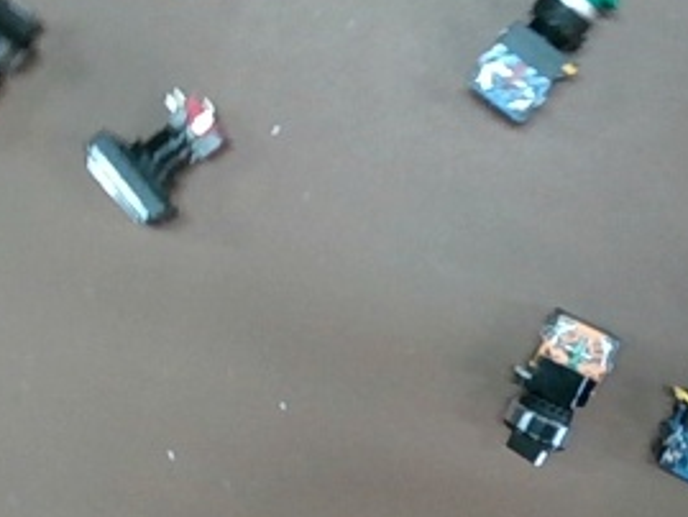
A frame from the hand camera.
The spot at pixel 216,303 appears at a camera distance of 0.532 metres.
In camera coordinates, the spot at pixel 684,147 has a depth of 0.494 metres.
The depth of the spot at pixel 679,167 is 0.495 metres.
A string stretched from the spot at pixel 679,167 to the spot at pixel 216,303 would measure 0.251 metres.
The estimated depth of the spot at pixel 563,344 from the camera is 0.484 metres.
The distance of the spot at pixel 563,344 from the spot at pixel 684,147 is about 0.118 metres.
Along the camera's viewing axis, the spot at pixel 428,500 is 0.525 metres out.
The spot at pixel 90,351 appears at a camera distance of 0.543 metres.
